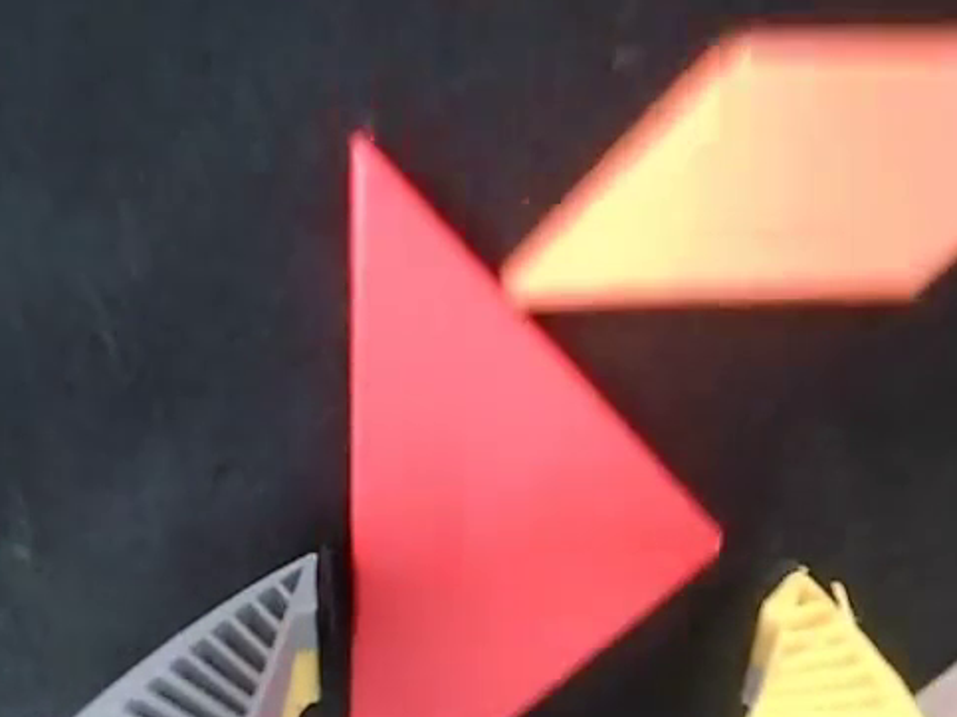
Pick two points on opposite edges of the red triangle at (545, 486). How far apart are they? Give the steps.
Real span: about 4.6 cm
Endpoints: (351, 486), (678, 486)
Span in the image = 678 - 351 = 327 px
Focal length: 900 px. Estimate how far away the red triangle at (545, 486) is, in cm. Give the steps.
Distance = focal length * real span / span in the image = 900 * 4.6 / 327 = 12.7 cm
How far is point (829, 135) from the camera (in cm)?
10.9
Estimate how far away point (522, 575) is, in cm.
13.0
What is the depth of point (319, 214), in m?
0.113
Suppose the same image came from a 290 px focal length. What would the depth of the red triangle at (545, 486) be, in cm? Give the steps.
Distance = focal length * real span / span in the image = 290 * 4.6 / 327 = 4.1 cm
